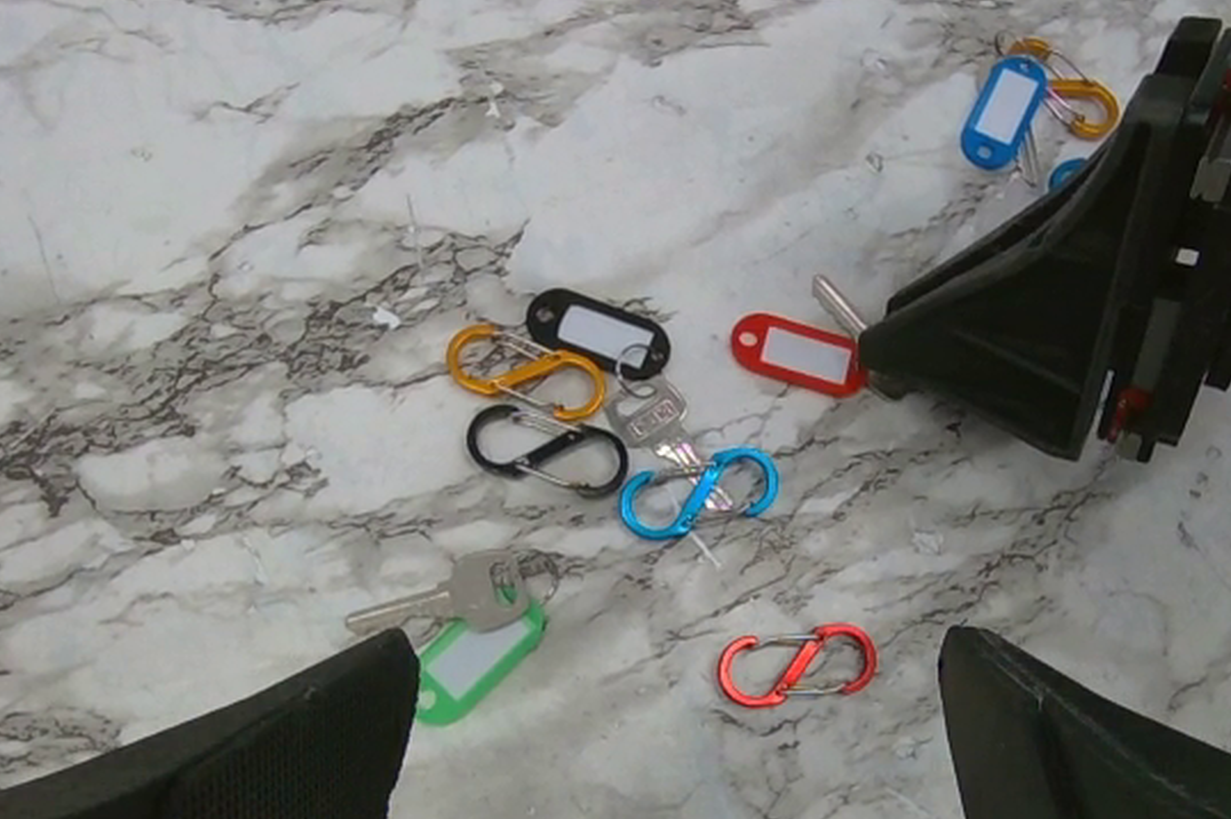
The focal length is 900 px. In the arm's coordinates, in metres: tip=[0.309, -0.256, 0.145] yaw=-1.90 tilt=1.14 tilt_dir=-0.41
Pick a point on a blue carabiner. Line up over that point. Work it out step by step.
Blue carabiner: at (737, 456)
Spot straight below the gripper: (622, 709)
Offset right in the picture ≈ 0.034 m
Offset up in the picture ≈ 0.079 m
Picture right, in the arm's axes = (cos(yaw), sin(yaw)) = (cos(-1.90), sin(-1.90)) = (-0.323, -0.946)
Picture up, in the arm's axes = (-sin(yaw), cos(yaw)) = (0.946, -0.323)
Move = offset right × picture right + offset up × picture up = 0.034 × (-0.323, -0.946) + 0.079 × (0.946, -0.323) = (0.064, -0.058) m
Target = tip + move = (0.309, -0.256) + (0.064, -0.058) = (0.373, -0.314) m
Distance to move = √(0.064² + (-0.058)²) = 0.086 m
Lined up already (within 0.02 m)? 0.086 ≥ 0.02, so no
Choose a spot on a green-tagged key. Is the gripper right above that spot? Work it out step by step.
Green-tagged key: at (463, 664)
Spot straight below the gripper: (622, 709)
Offset right in the picture ≈ -0.048 m
Offset up in the picture ≈ 0.012 m
Picture right, in the arm's axes = (cos(yaw), sin(yaw)) = (cos(-1.90), sin(-1.90)) = (-0.323, -0.946)
Picture up, in the arm's axes = (-sin(yaw), cos(yaw)) = (0.946, -0.323)
Move = offset right × picture right + offset up × picture up = -0.048 × (-0.323, -0.946) + 0.012 × (0.946, -0.323) = (0.027, 0.042) m
Target = tip + move = (0.309, -0.256) + (0.027, 0.042) = (0.336, -0.214) m
Distance to move = √(0.027² + 0.042²) = 0.050 m
Lined up (within 0.02 m)? 0.050 ≥ 0.02, so no
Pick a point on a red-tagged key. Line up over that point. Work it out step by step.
Red-tagged key: at (783, 348)
Spot straight below the gripper: (622, 709)
Offset right in the picture ≈ 0.051 m
Offset up in the picture ≈ 0.122 m
Picture right, in the arm's axes = (cos(yaw), sin(yaw)) = (cos(-1.90), sin(-1.90)) = (-0.323, -0.946)
Picture up, in the arm's axes = (-sin(yaw), cos(yaw)) = (0.946, -0.323)
Move = offset right × picture right + offset up × picture up = 0.051 × (-0.323, -0.946) + 0.122 × (0.946, -0.323) = (0.099, -0.088) m
Target = tip + move = (0.309, -0.256) + (0.099, -0.088) = (0.408, -0.344) m
Distance to move = √(0.099² + (-0.088)²) = 0.132 m
Lined up already (within 0.02 m)? 0.132 ≥ 0.02, so no
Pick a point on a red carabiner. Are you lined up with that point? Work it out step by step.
Red carabiner: at (813, 641)
Spot straight below the gripper: (622, 709)
Offset right in the picture ≈ 0.059 m
Offset up in the picture ≈ 0.021 m
Picture right, in the arm's axes = (cos(yaw), sin(yaw)) = (cos(-1.90), sin(-1.90)) = (-0.323, -0.946)
Picture up, in the arm's axes = (-sin(yaw), cos(yaw)) = (0.946, -0.323)
Move = offset right × picture right + offset up × picture up = 0.059 × (-0.323, -0.946) + 0.021 × (0.946, -0.323) = (0.001, -0.063) m
Target = tip + move = (0.309, -0.256) + (0.001, -0.063) = (0.310, -0.319) m
Distance to move = √(0.001² + (-0.063)²) = 0.063 m
Lined up (within 0.02 m)? 0.063 ≥ 0.02, so no
